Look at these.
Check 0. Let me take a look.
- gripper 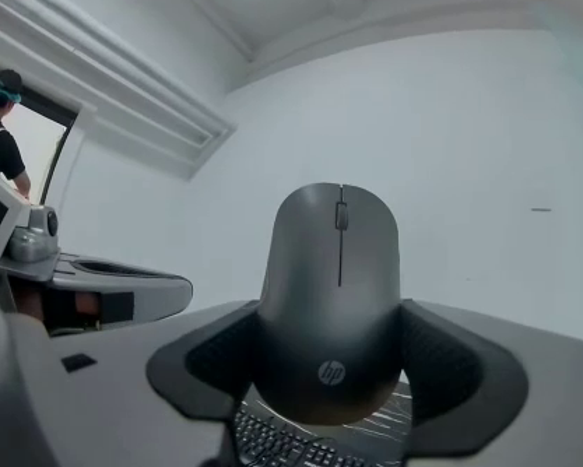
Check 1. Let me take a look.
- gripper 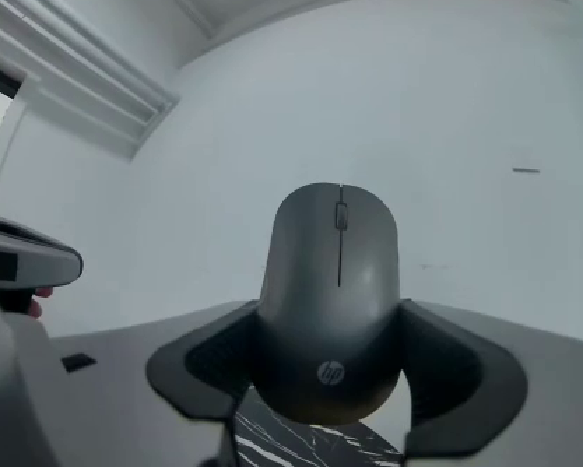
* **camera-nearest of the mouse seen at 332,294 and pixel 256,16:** The mouse seen at 332,294
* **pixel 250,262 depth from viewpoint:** 28.7 inches
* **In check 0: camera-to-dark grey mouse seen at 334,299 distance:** 3.5 inches
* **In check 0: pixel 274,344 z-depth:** 3.7 inches
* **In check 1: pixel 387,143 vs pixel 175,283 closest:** Pixel 387,143
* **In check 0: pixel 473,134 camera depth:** 24.6 inches
